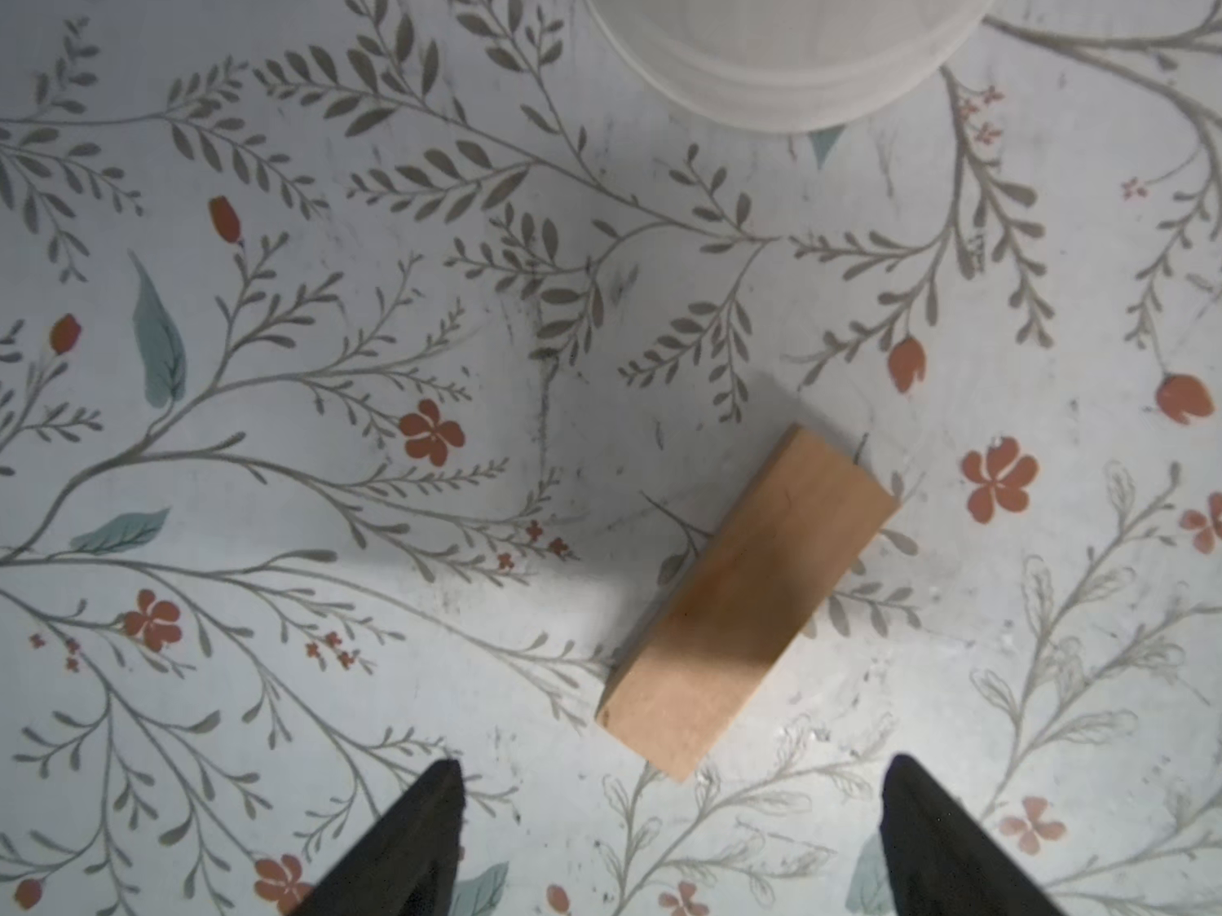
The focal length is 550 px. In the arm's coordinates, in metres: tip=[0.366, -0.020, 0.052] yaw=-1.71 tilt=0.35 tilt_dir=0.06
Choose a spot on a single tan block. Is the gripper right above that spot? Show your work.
Single tan block: pixel (751, 603)
Going straight down, the gripper lands at: (676, 708)
Offset right in the picture ≈ 0.016 m
Offset up in the picture ≈ 0.023 m
Picture right, in the arm's axes = (cos(yaw), sin(yaw)) = (cos(-1.71), sin(-1.71)) = (-0.139, -0.990)
Picture up, in the arm's axes = (-sin(yaw), cos(yaw)) = (0.990, -0.139)
Move = offset right × picture right + offset up × picture up = 0.016 × (-0.139, -0.990) + 0.023 × (0.990, -0.139) = (0.021, -0.019) m
New position = tip + move = (0.366, -0.020) + (0.021, -0.019) = (0.387, -0.039) m
Length of the move = √(0.021² + (-0.019)²) = 0.028 m
Lined up (within 0.02 m)? 0.028 ≥ 0.02, so no
